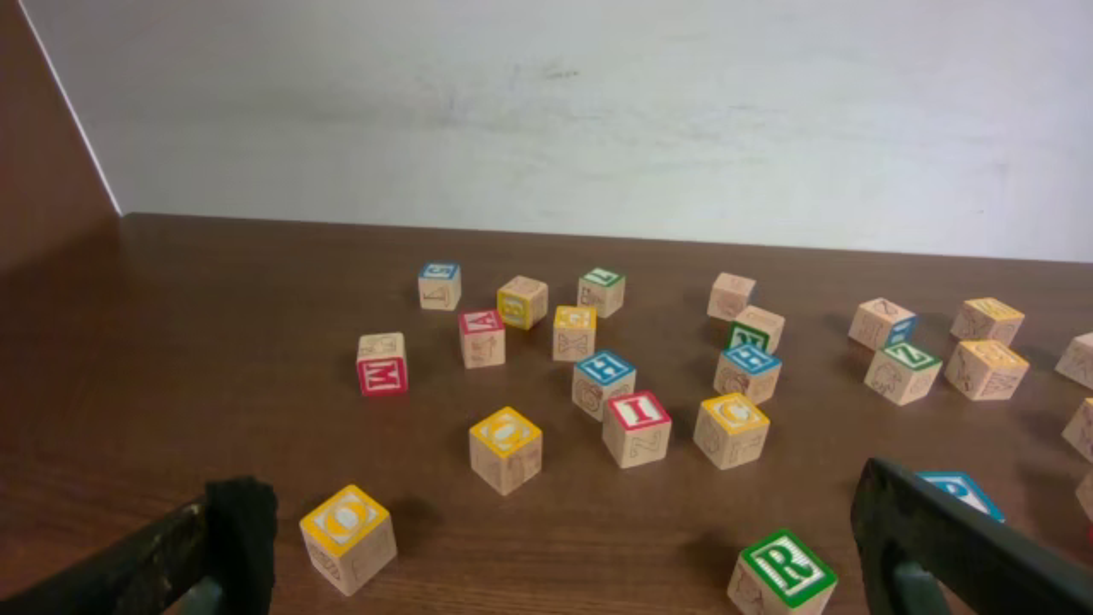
[INFO] the wooden cube at (347, 528) span across (inches): 1.6
